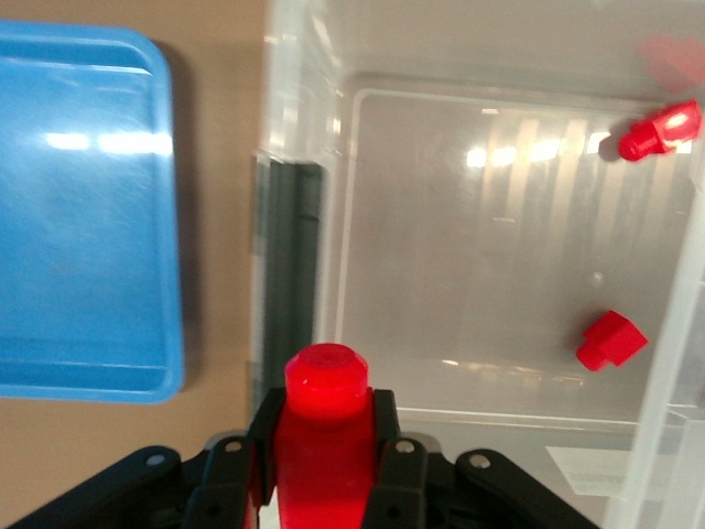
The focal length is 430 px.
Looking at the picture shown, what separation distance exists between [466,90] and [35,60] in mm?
366

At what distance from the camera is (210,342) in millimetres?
425

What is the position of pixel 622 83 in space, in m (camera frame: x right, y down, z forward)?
(0.205, -0.143, 0.324)

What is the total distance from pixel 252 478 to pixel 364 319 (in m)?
0.315

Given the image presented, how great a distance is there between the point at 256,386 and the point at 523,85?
30.9 centimetres

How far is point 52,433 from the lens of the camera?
45.1 centimetres

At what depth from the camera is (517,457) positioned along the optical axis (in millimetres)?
457

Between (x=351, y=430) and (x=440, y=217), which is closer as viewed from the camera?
(x=351, y=430)

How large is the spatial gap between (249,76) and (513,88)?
22.4 centimetres

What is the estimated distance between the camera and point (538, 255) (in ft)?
1.322

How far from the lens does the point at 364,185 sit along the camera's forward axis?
0.388 meters

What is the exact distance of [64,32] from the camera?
1.084ft

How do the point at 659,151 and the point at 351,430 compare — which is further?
the point at 659,151

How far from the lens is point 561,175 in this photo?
385mm

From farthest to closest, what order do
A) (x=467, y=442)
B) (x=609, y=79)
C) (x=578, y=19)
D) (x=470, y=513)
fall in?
(x=467, y=442) → (x=609, y=79) → (x=578, y=19) → (x=470, y=513)

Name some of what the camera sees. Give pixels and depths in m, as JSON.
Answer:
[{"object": "loose blocks", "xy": [608, 338], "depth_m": 0.396}, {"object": "red block", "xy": [325, 414], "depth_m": 0.127}]

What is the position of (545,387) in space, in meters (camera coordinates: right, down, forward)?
(0.196, 0.122, 0.437)

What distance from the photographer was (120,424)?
448 mm
